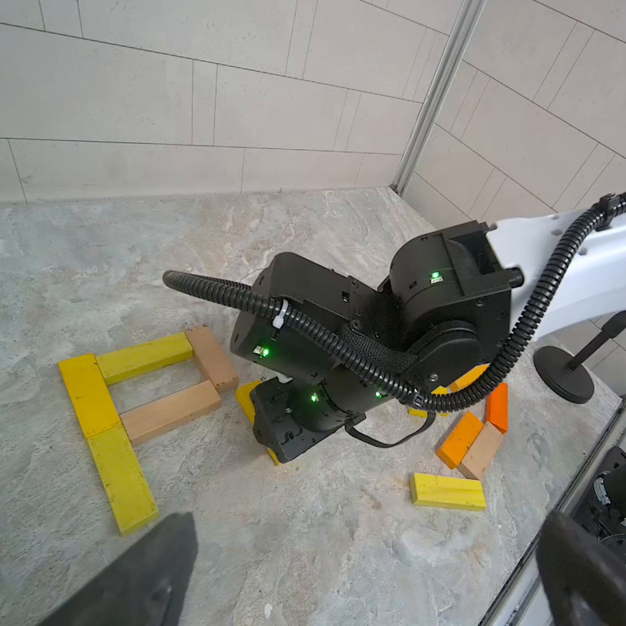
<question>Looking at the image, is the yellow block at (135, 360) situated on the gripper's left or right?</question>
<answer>From the hand's current position, the yellow block at (135, 360) is to the left.</answer>
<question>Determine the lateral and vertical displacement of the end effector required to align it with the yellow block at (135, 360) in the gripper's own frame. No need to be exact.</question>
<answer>The alignment correction needed for the yellow block at (135, 360) in the tool frame is 24 centimetres left and 12 centimetres down.</answer>
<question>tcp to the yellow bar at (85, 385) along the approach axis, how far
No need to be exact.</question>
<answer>The along-axis distance from the fingertips to the yellow bar at (85, 385) works out to 22 centimetres.</answer>
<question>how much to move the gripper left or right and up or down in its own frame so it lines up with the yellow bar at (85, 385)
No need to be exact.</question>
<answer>The sideways and vertical offset from the gripper's axis to the yellow bar at (85, 385) is 27 centimetres left and 12 centimetres down.</answer>
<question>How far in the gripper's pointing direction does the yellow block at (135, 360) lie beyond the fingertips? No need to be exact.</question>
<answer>The approach-axis offset between the TCP and the yellow block at (135, 360) is 26 centimetres.</answer>
